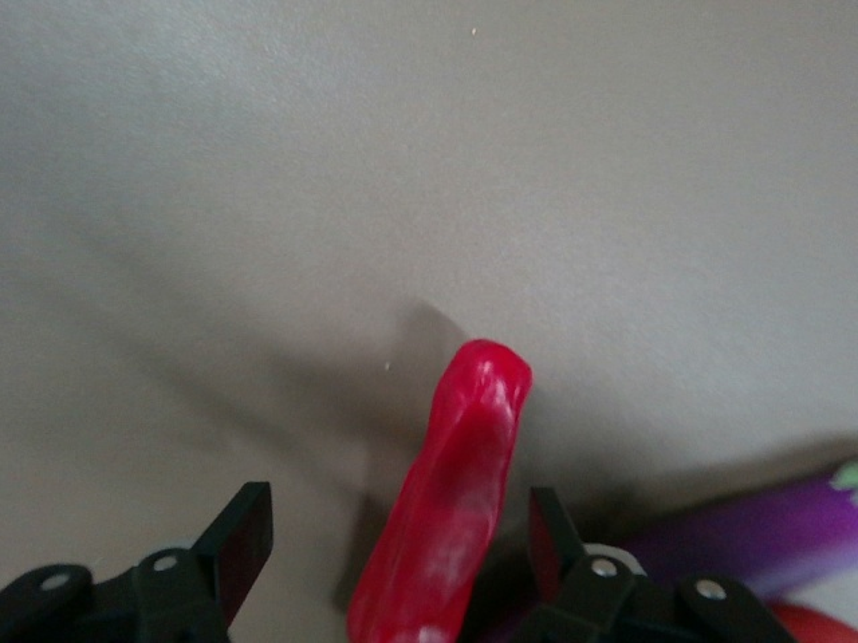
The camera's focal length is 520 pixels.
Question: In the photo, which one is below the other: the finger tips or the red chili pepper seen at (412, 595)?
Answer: the red chili pepper seen at (412, 595)

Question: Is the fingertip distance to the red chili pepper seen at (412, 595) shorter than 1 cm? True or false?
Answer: false

